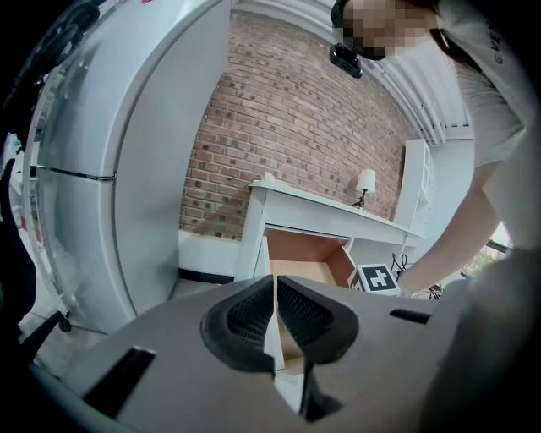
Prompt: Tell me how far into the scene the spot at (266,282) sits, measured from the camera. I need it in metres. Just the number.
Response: 0.089

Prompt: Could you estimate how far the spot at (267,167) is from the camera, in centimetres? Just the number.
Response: 78.7

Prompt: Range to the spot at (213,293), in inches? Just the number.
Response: 2.7

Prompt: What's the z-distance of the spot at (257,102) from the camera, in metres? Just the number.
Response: 0.666

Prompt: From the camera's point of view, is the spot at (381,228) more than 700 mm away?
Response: No

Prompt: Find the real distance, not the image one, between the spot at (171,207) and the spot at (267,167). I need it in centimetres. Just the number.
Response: 59.2

